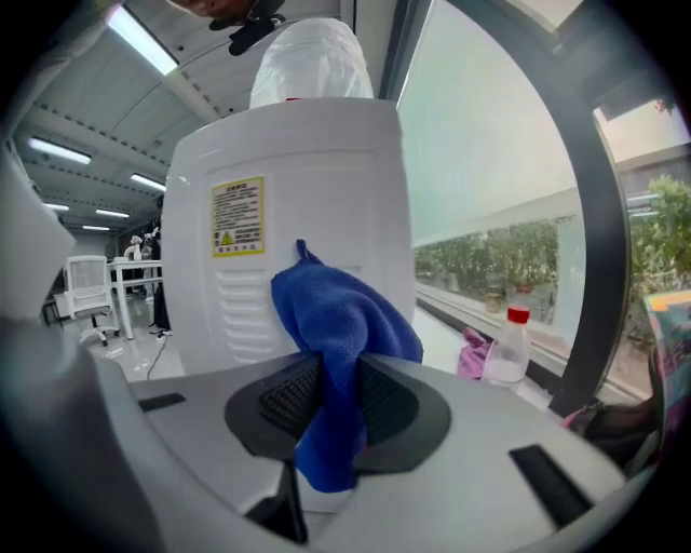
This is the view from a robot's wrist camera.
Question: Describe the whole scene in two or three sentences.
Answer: A gripper with black textured fingertips holds a blue cloth in front of a white appliance-like machine that has vents, a warning label and a clear plastic covering on top. To the right, a clear bottle with a red cap and a pink cloth sit beside a large window with greenery outside. In the background on the left are a white chair and a white table under bright ceiling lights.

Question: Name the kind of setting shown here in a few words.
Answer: An indoor office or lab-like room

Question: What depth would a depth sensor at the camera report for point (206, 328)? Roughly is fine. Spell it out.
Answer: one hundred thirty-eight millimetres

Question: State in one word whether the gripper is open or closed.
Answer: Closed

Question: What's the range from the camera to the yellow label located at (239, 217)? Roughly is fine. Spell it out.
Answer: one hundred twenty-six millimetres

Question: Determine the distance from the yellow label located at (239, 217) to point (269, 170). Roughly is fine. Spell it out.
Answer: fifty millimetres

